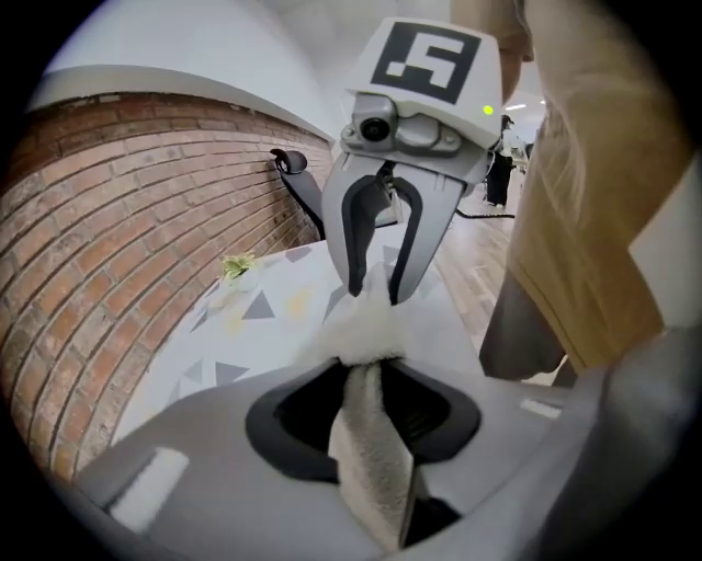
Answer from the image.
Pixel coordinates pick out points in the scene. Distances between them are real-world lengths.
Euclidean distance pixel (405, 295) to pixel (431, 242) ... 0.041 m
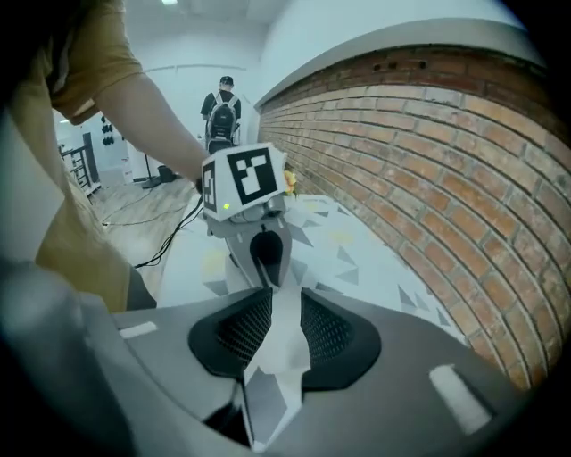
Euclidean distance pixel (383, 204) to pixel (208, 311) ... 0.513 m
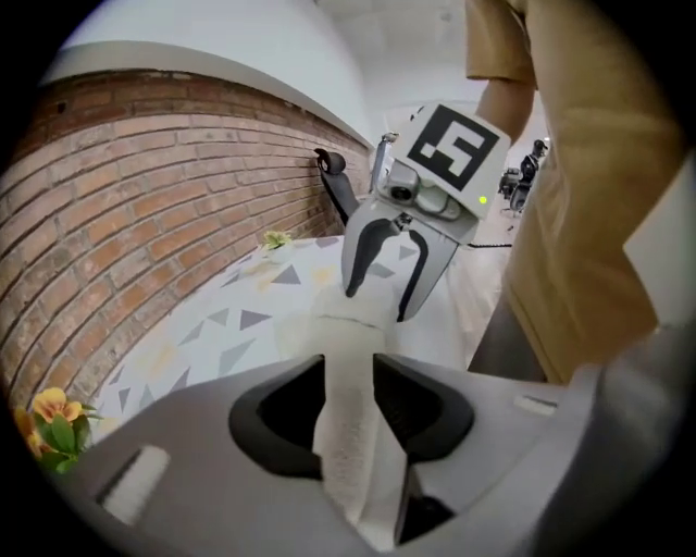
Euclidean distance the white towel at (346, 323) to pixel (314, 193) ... 0.982 m
